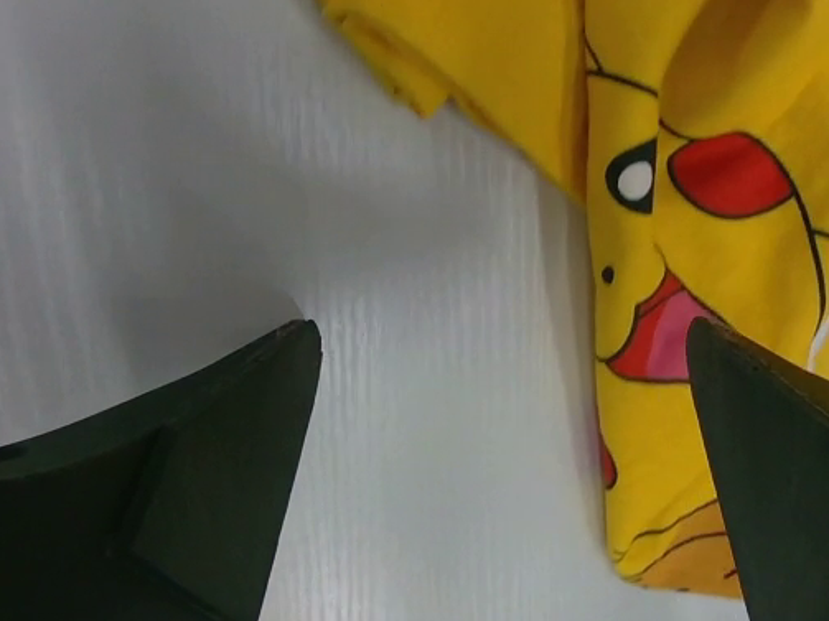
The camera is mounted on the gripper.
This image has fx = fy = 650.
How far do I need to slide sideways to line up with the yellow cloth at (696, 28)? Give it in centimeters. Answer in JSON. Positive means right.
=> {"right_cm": 5.2}
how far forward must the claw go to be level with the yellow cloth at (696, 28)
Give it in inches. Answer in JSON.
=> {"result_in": 2.8}
